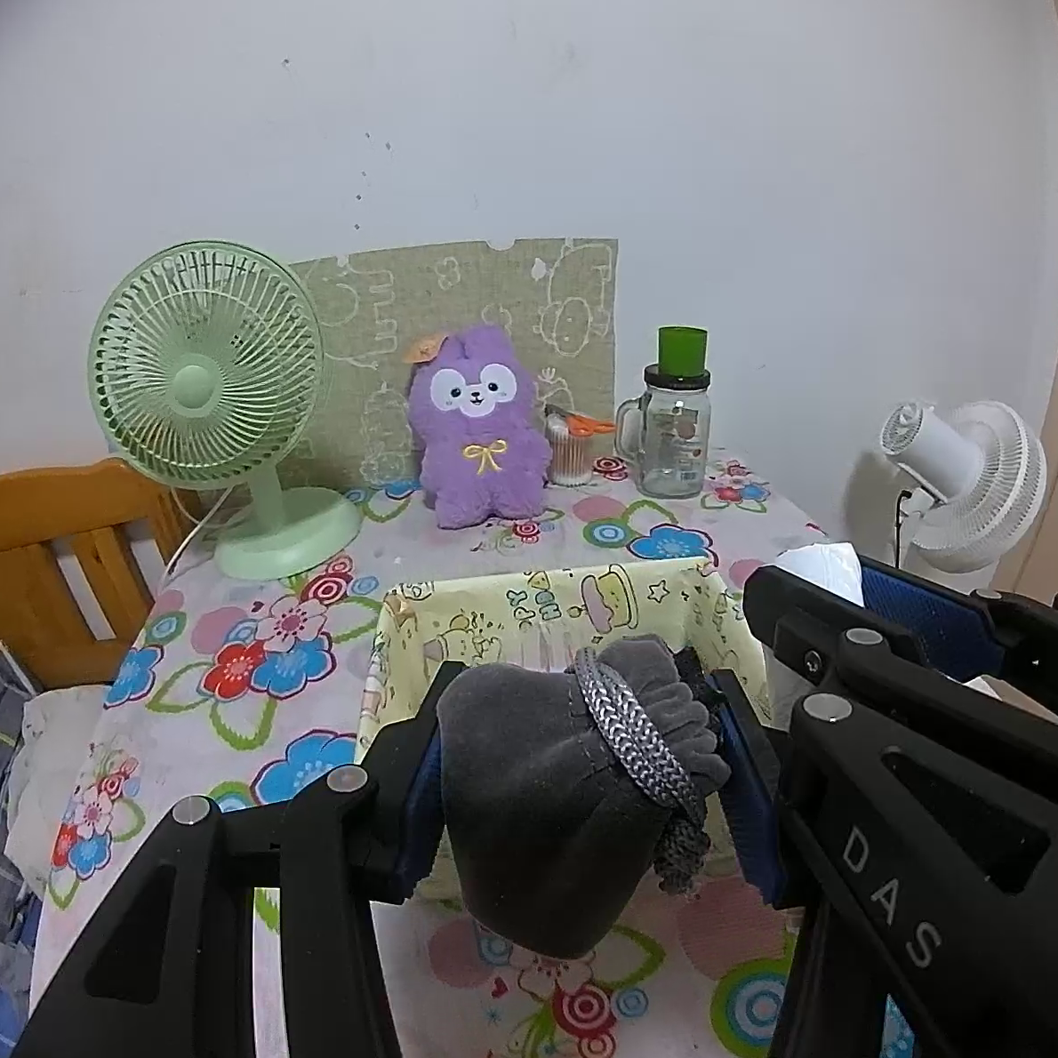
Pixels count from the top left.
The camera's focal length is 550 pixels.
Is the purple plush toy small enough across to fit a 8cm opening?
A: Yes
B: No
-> B
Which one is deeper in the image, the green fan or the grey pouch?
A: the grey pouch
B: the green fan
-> B
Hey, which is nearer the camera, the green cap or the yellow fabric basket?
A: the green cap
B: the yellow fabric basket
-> B
